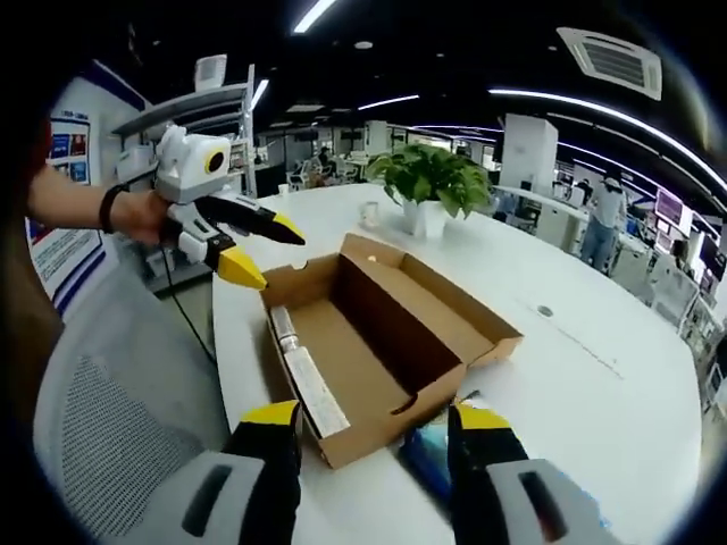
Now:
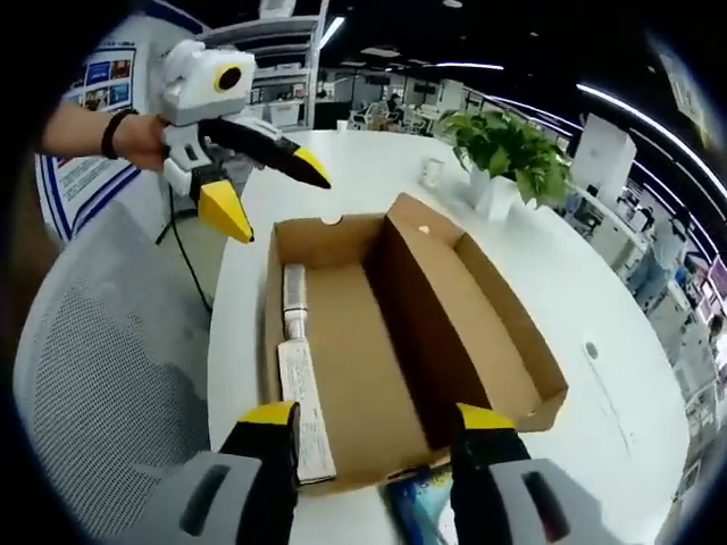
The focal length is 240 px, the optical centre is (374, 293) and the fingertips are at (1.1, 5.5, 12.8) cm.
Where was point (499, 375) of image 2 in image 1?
[459, 340]
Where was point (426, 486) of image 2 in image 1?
[427, 426]
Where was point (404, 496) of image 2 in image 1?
[413, 442]
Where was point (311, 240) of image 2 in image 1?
[287, 284]
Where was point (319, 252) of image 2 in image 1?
[295, 293]
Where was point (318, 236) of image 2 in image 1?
[292, 280]
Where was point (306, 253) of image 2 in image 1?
[284, 296]
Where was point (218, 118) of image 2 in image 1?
[208, 196]
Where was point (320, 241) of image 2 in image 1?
[294, 284]
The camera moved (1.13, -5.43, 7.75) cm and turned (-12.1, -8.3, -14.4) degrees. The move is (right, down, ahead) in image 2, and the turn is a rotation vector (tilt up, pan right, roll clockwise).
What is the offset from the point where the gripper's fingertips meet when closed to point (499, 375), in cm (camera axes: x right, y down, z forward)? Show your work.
Same point in image 1: (459, 340)
Lens distortion: too large to triangulate
Depth ~ 19.7 cm
Right of the camera ~ 11.9 cm
Down from the camera ~ 7.8 cm
Offset = (right, down, depth) - fingertips = (11.9, 7.8, 19.7) - (1.1, 5.5, 12.8) = (10.8, 2.3, 6.9) cm
Between the fingers? no
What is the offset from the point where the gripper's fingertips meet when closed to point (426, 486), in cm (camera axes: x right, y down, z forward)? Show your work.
Same point in image 1: (427, 426)
Lens distortion: too large to triangulate
Depth ~ 13.6 cm
Right of the camera ~ 4.0 cm
Down from the camera ~ 14.8 cm
Offset = (right, down, depth) - fingertips = (4.0, 14.8, 13.6) - (1.1, 5.5, 12.8) = (2.9, 9.3, 0.8) cm
Between the fingers? no
